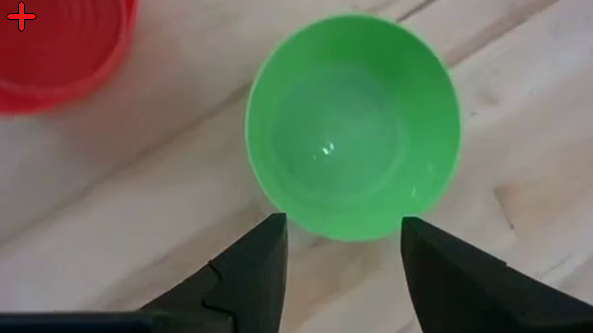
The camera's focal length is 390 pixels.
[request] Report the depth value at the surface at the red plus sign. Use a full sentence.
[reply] Seen from the camera, the surface at the red plus sign lies at a depth of 21.2 cm.
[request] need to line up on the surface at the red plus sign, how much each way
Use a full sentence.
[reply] For the TCP to aim directly at the surface at the red plus sign, the required in-plane correction is 16.8 cm to the left and 5.8 cm up.
